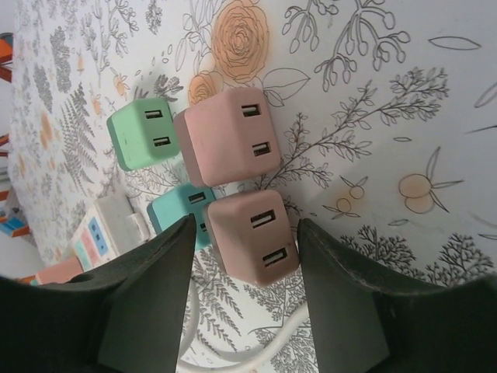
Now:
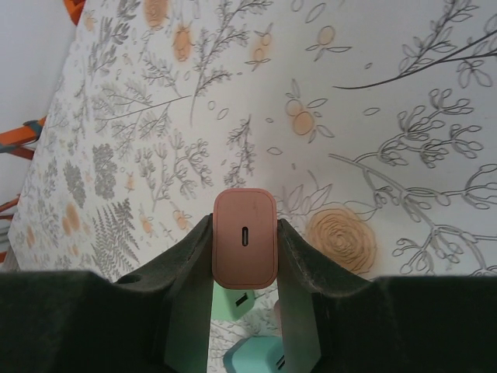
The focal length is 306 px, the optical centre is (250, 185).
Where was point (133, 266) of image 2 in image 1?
[93, 159]
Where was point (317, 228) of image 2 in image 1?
[220, 34]
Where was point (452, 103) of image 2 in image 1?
out of view
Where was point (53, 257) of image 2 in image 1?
[39, 179]
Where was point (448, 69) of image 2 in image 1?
out of view
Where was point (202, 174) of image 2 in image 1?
[129, 20]
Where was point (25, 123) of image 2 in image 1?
[1, 36]
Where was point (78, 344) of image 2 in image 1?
on the gripper
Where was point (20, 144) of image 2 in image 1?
[1, 62]
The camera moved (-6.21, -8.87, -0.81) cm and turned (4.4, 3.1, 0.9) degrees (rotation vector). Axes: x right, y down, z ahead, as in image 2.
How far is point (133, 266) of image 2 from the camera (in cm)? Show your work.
Match in image 1: (93, 159)
Lens distortion: small
Without the rotation = (93, 159) rotated by (-4.4, -3.1, -0.9) degrees = (72, 185)
Shift in y = 185 - 266 = -81 px
Pixels from centre = 185 - 185 = 0 px
Depth = (focal length × move down - pixels from centre × move ahead) / shift = (306 × (-8.87) - 0 × (-0.81)) / (-81) = (-2714.22 - 0) / (-81) = -2714.22 / (-81) = 33.5 cm
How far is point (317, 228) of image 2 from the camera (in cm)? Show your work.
Match in image 1: (220, 34)
Lens distortion: small
Without the rotation = (220, 34) rotated by (-4.4, -3.1, -0.9) degrees = (202, 62)
Shift in y = 62 - 228 = -166 px
Pixels from centre = 62 - 185 = -123 px
Depth = (focal length × move down - pixels from centre × move ahead) / shift = (306 × (-8.87) - (-123) × (-0.81)) / (-166) = (-2714.22 - 99.63) / (-166) = -2813.85 / (-166) = 17.0 cm
